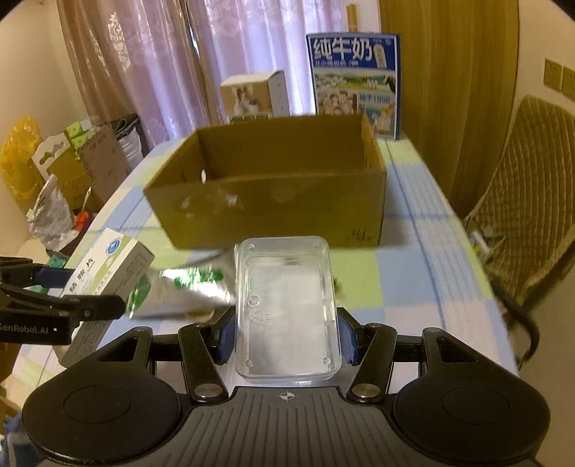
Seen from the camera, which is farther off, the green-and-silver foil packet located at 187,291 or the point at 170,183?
the point at 170,183

